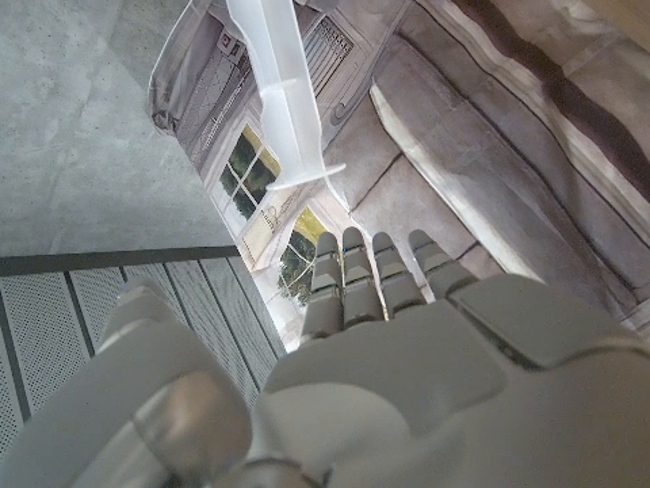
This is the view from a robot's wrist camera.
Operator: I want to know how far the surface at (46, 224) is from the camera. (in inches) Return JSON.
Robot: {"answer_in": 45.3}
Operator: Is the surface at (18, 263) located more distant from the camera compared to the surface at (221, 98)? Return JSON.
Robot: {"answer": true}
Operator: How much distance separates the camera from the surface at (243, 57), in inches? Return JSON.
Robot: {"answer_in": 34.3}
Operator: how far past the surface at (104, 110) is the surface at (25, 250), depth-wise
(in inches) Return JSON.
Robot: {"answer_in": 8.6}
Operator: The surface at (221, 98) to the surface at (243, 57), how far, in inches? Return JSON.
Robot: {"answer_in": 4.8}
Operator: i need the depth for the surface at (587, 90)
(in inches) Return JSON.
Robot: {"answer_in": 16.9}
Operator: How distant is the surface at (587, 90) from the surface at (18, 263), in inches? Return JSON.
Robot: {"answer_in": 68.2}
